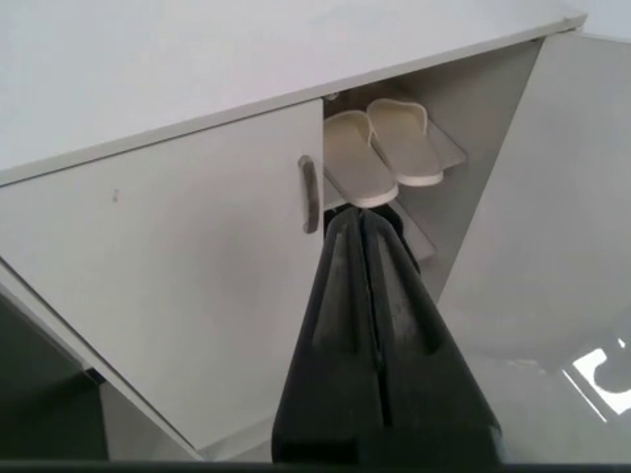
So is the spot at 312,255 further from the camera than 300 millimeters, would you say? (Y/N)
Y
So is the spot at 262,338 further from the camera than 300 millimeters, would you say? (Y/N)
Y
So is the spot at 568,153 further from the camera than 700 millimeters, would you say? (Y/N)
N
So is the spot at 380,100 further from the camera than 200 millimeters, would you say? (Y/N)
Y
